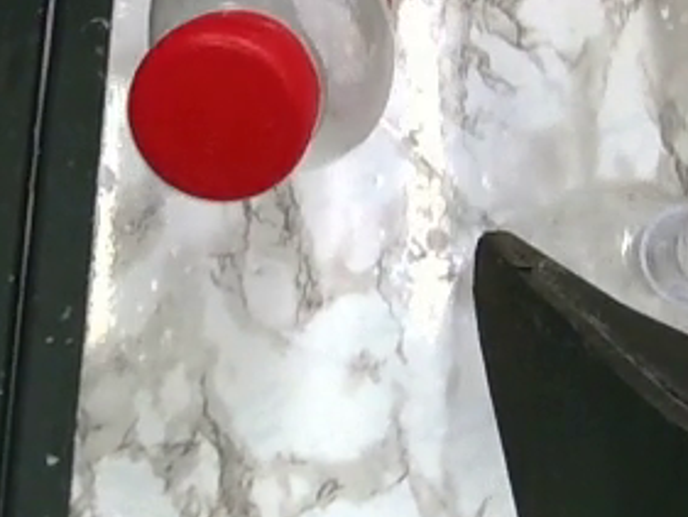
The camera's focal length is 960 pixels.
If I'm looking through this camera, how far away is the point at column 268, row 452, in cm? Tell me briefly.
About 47.7 cm from the camera.
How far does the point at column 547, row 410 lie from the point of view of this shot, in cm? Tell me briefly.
Depth: 12.0 cm.
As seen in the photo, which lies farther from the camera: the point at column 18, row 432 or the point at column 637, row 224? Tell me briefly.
The point at column 18, row 432, by depth.
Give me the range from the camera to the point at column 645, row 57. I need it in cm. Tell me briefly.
It's 51.8 cm away.
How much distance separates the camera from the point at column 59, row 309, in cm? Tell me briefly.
That's 48.8 cm.
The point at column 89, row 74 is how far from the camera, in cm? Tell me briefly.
That's 50.8 cm.
